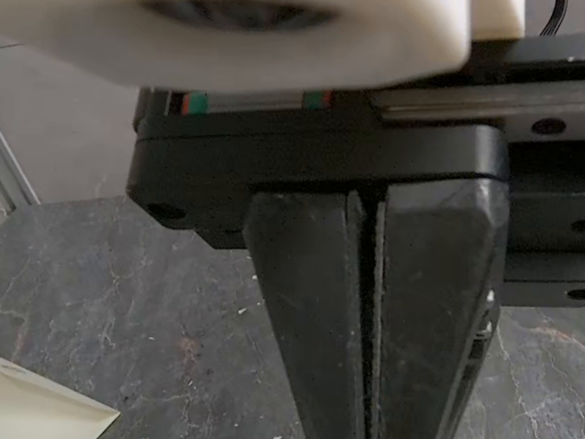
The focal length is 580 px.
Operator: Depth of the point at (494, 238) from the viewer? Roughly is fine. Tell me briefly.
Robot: Close to 4 inches.
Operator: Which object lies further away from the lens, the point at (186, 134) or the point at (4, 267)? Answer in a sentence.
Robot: The more distant is the point at (4, 267).
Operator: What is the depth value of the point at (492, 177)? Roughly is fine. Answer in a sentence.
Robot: The depth is 4 inches.
